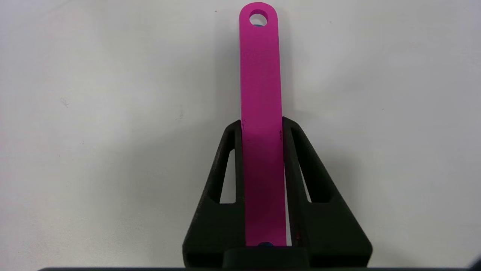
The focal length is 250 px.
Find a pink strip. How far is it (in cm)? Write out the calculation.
Pixel: (262, 93)
Opposite edges: (240, 125), (282, 123)
Span in pixels = sqrt((282 - 240)^2 + (125 - 123)^2) = 42 px
True span ≈ 2.0 cm
Depth = focal length * true span / span in pixels = 250 * 2.0 / 42 = 11.9 cm
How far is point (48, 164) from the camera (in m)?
0.12
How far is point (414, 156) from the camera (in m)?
0.13
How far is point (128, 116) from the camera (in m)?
0.13
